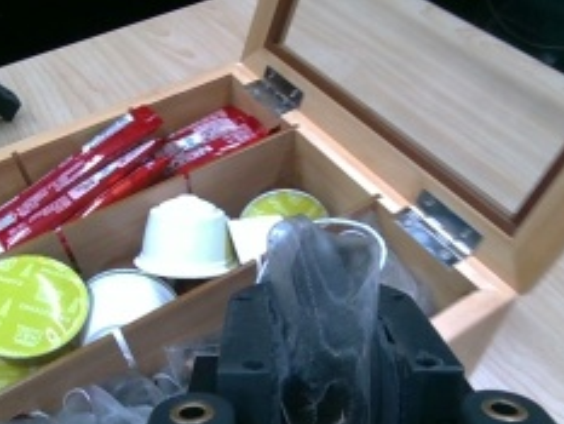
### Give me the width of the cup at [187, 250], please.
I'd estimate 41 millimeters.

